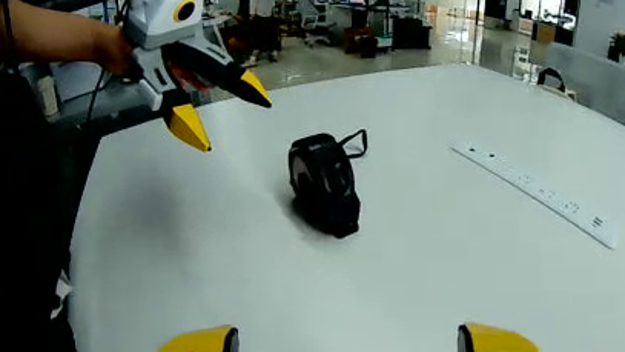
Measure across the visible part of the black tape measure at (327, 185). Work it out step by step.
True size ≈ 10.1 cm
Edges: (327, 134), (327, 232)
Size in pixels = 232 - 134 = 98 px
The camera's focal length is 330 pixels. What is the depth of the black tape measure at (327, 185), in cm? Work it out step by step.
Distance from the camera = focal length * true size / size in pixels = 330 * 10.1 / 98 = 34.0 cm
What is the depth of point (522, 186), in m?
0.41
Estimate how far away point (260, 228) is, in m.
0.34
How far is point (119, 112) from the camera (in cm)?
97.3
